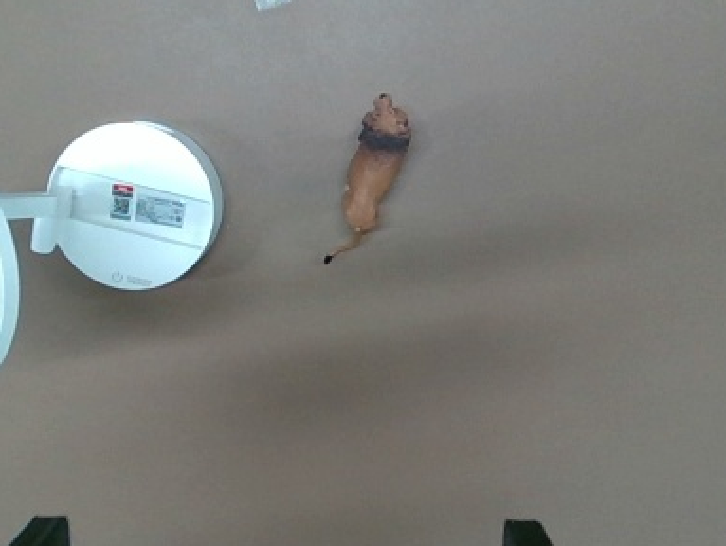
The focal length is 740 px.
depth of the point at (173,264)	0.506 metres
estimated 3D distance, the point at (611,273) to the point at (169,319)	0.332 metres
depth of the point at (611,273)	0.551 metres
